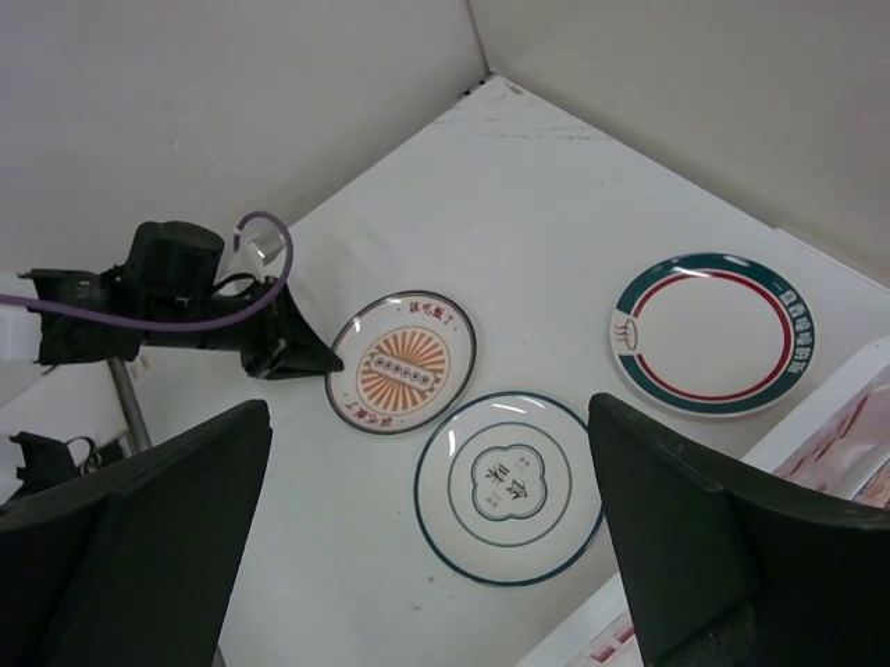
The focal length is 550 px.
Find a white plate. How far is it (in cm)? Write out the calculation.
Position in the image: (508, 506)
Edge pixels: (485, 396), (524, 584)
Span in the image = √((524 − 485)² + (584 − 396)²) = 192 px
True span ≈ 18.0 cm
Depth = focal length × true span / span in the image = 550 × 18.0 / 192 = 51.6 cm
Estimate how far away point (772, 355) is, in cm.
49.4
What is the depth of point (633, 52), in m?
0.580
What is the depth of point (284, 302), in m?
0.569
